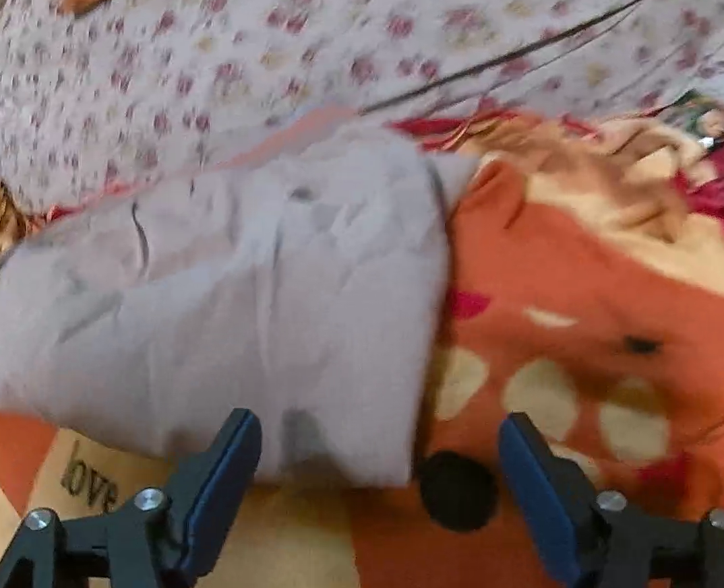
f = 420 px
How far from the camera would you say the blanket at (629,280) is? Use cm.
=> 16.8 cm
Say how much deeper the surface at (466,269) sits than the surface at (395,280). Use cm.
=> 3.6 cm
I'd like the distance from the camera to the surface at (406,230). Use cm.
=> 17.8 cm
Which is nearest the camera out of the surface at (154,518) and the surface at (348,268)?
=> The surface at (154,518)
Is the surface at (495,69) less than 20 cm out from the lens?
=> No
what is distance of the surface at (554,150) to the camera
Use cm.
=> 25.0 cm
